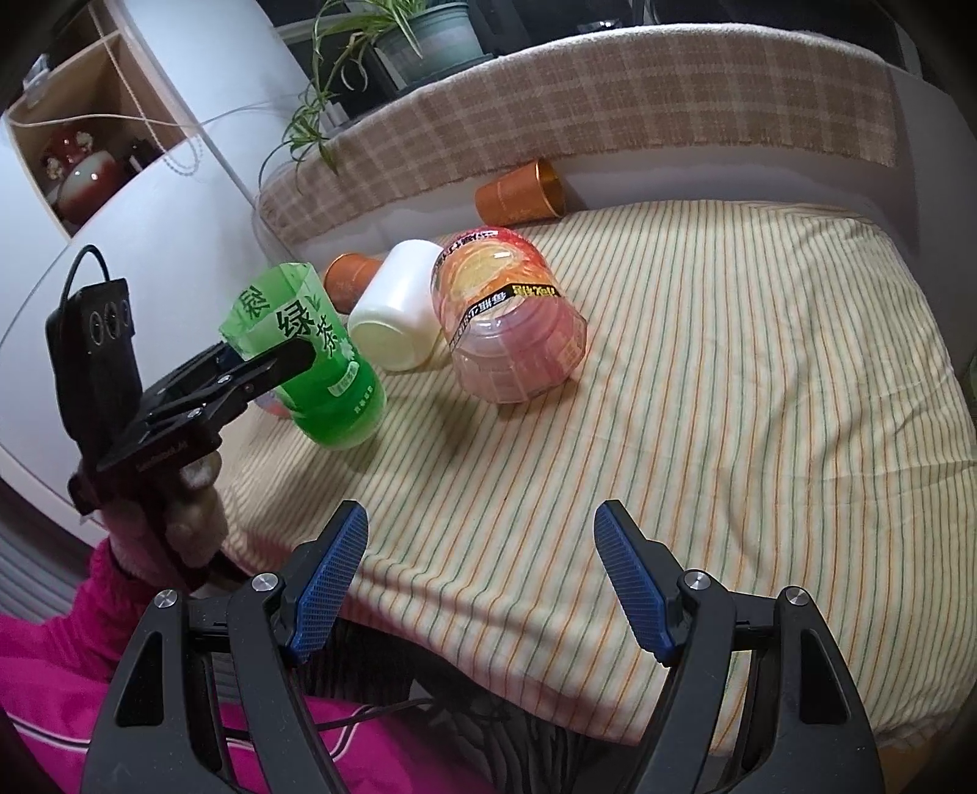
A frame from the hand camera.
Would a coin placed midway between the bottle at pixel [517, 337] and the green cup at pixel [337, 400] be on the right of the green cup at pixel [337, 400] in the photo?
yes
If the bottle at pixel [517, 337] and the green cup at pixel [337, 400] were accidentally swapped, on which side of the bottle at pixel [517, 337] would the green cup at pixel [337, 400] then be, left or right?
right
